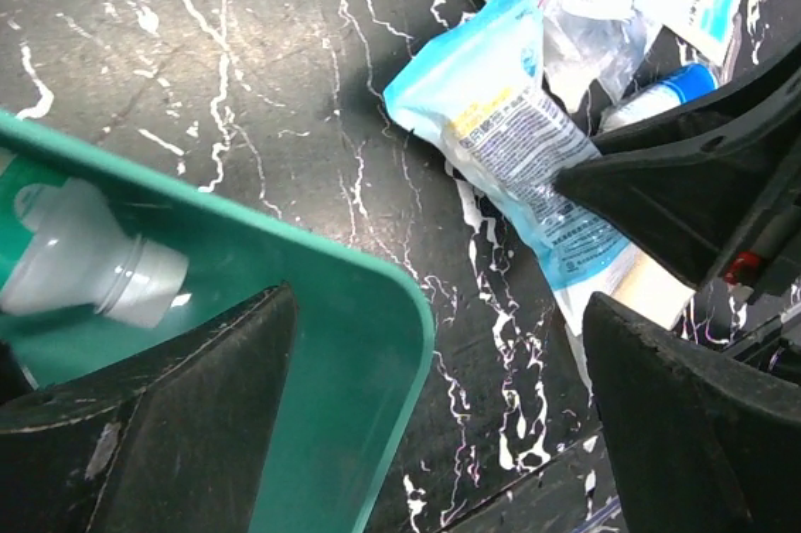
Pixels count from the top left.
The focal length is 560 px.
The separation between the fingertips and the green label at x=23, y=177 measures 4.8 inches.
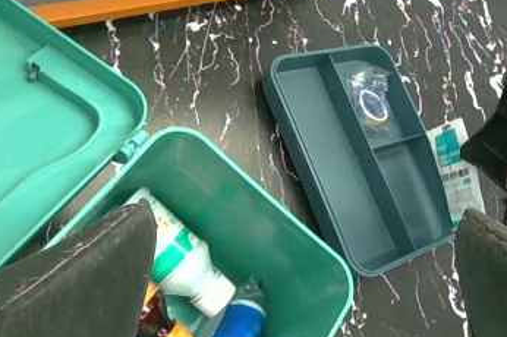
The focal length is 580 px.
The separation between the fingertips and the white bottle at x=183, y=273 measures 10.3 inches.
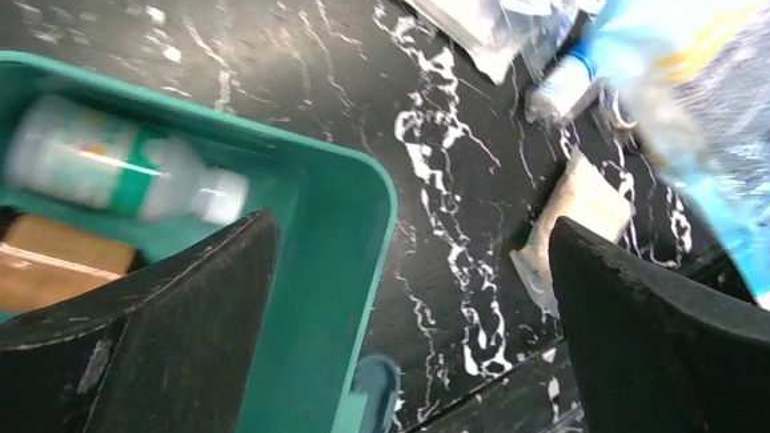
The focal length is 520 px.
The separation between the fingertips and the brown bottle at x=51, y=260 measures 7.0 inches.
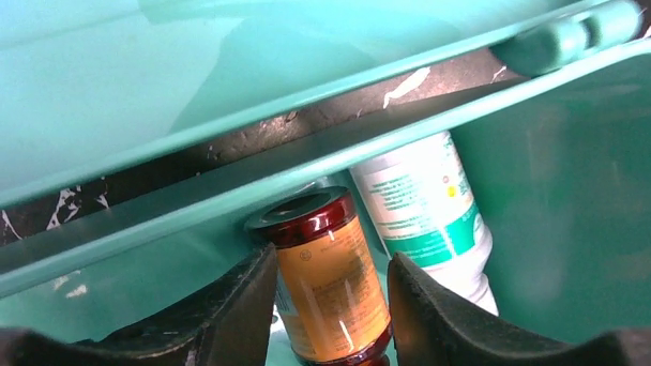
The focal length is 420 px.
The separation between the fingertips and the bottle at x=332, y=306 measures 0.6 inches.
